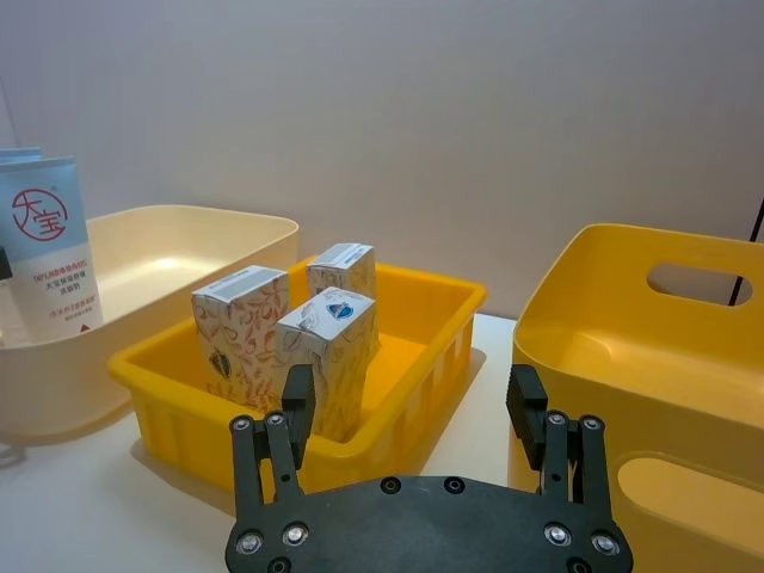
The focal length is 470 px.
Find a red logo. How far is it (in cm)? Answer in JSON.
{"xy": [41, 215], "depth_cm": 34.0}
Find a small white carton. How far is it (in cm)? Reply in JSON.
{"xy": [327, 333], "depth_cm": 26.0}
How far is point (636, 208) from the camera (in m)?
0.431
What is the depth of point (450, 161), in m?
0.482
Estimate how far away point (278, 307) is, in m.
0.339
